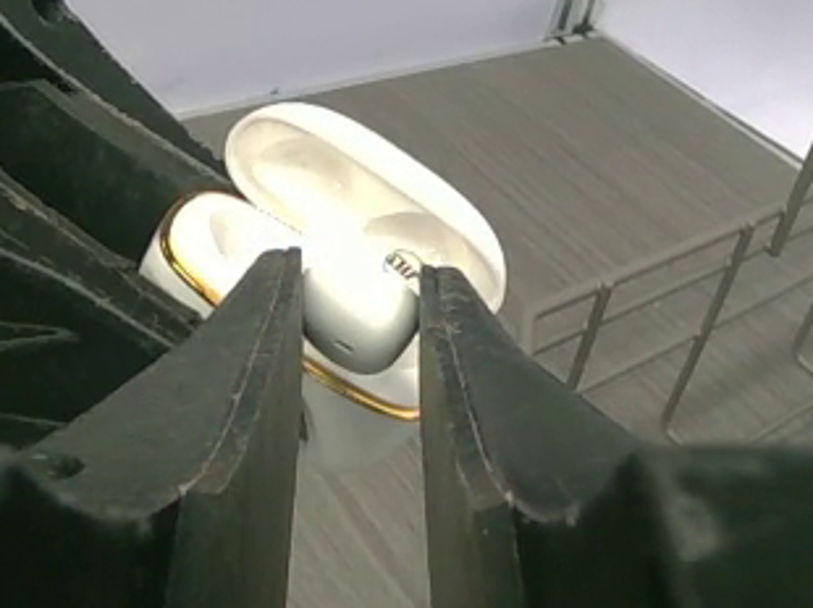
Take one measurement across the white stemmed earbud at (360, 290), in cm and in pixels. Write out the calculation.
Real size ≈ 1.8 cm
Edges: (360, 245), (360, 373)
Size in the image = 373 - 245 = 128 px
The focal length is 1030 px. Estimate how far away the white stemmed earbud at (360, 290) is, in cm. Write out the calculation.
Distance from the camera = focal length × real size / size in the image = 1030 × 1.8 / 128 = 14.5 cm
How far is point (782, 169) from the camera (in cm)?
76.8
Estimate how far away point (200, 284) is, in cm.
16.0
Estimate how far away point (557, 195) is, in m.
0.694
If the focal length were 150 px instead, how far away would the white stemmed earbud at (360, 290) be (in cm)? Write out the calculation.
Distance from the camera = focal length × real size / size in the image = 150 × 1.8 / 128 = 2.1 cm
